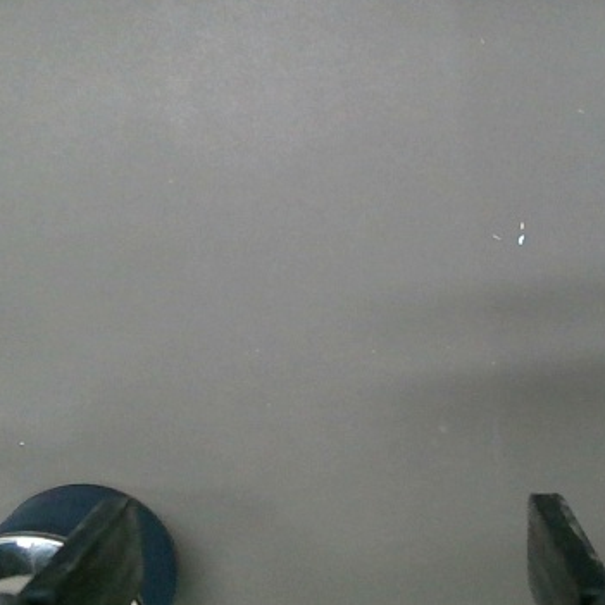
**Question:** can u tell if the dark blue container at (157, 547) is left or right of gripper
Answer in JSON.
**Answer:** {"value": "left"}

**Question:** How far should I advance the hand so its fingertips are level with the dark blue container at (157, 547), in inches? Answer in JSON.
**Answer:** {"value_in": 14.5}

